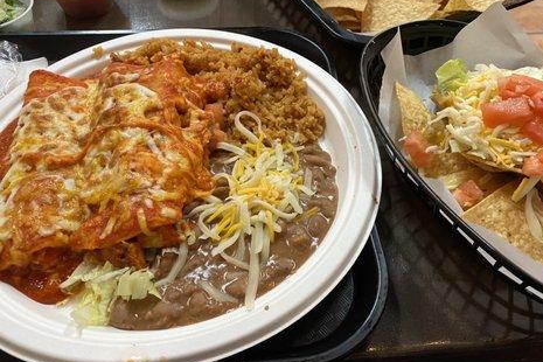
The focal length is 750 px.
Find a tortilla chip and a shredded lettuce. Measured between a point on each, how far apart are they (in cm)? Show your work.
Tortilla chip: pixel (519, 229), depth ≈ 48.9 cm
Shredded lettuce: pixel (105, 290), depth ≈ 44.8 cm
Gap in the image plane ≈ 26.1 cm
Depth gap = 48.9 - 44.8 = 4.1 cm
Straight-line distance = sqrt(gap in the image plane^2 + depth gap^2) = sqrt(26.1^2 + 4.1^2) = 26.4 cm
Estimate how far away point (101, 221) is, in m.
0.453
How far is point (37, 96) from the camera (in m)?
0.512
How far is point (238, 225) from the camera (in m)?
0.476
